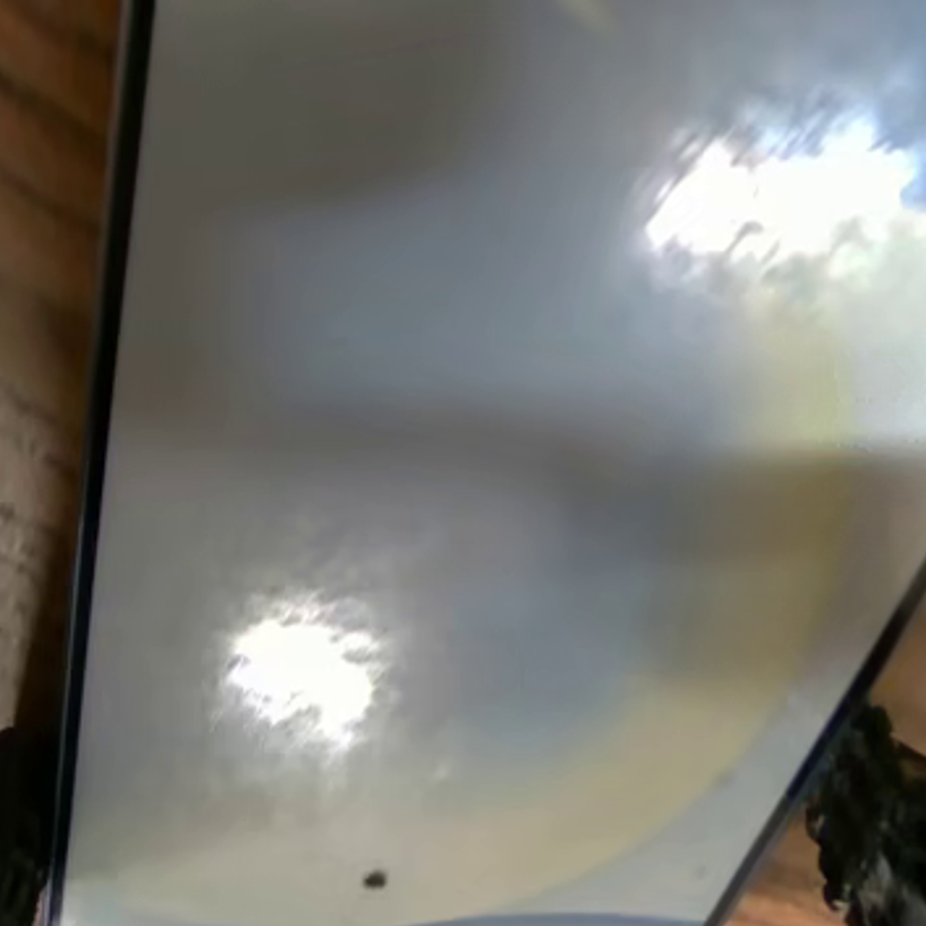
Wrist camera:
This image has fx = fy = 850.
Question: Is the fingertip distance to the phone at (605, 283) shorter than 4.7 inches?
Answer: yes

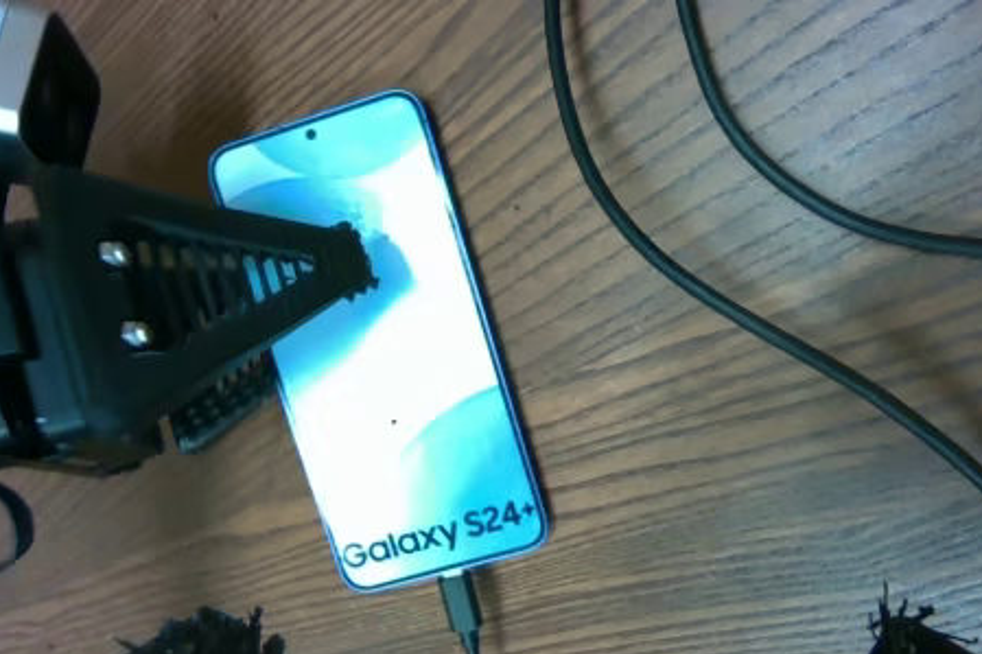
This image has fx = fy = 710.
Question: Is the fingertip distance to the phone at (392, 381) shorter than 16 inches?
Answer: yes

